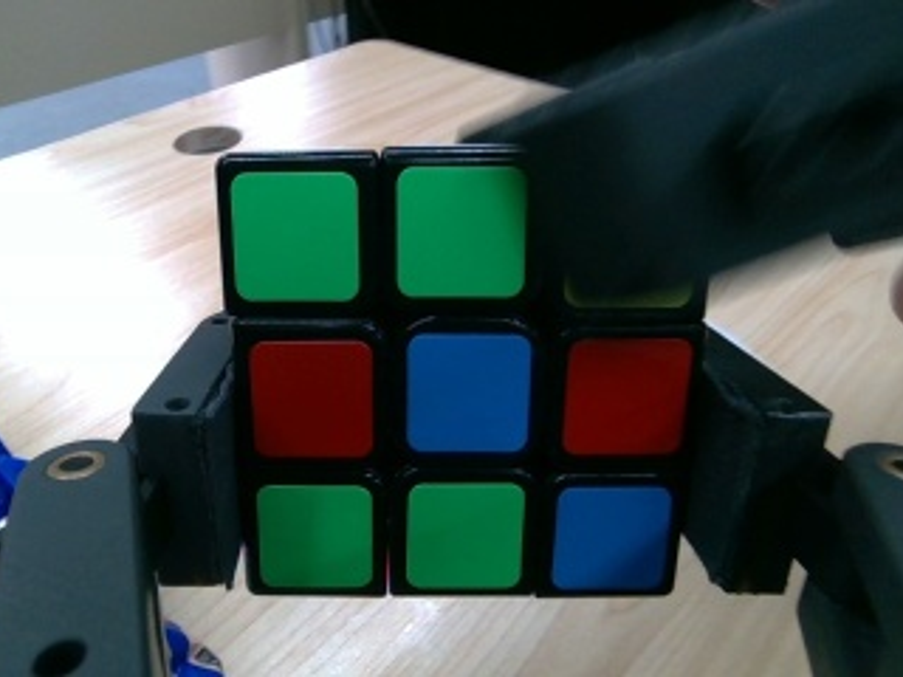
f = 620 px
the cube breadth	0.015 metres.
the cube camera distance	0.075 metres.
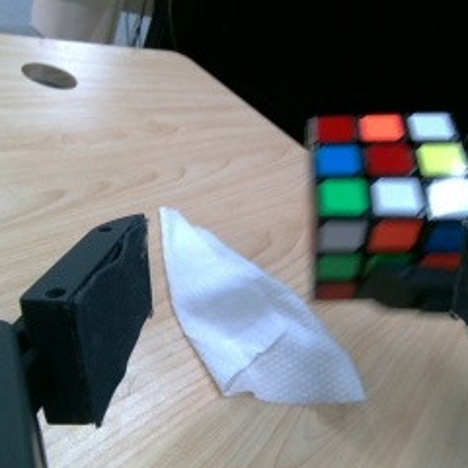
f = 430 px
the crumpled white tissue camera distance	0.282 metres.
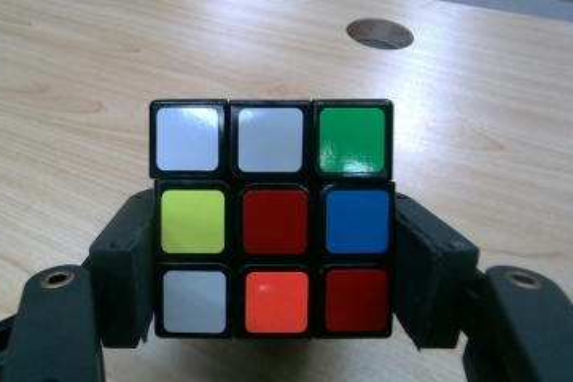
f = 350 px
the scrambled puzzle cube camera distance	0.080 metres.
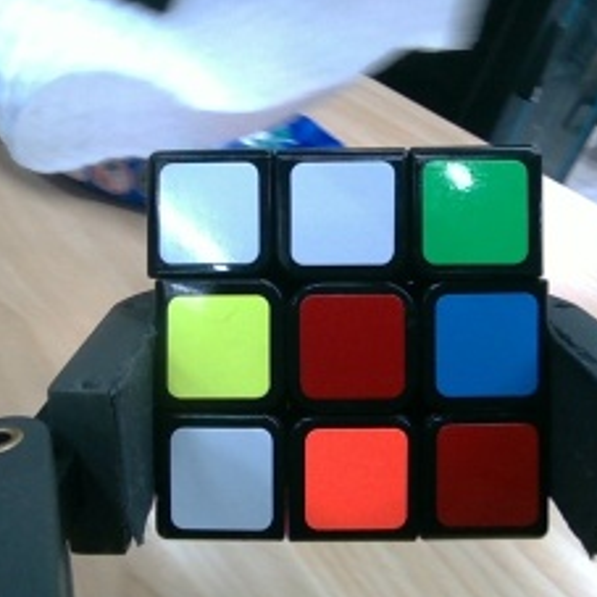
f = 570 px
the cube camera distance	0.083 metres.
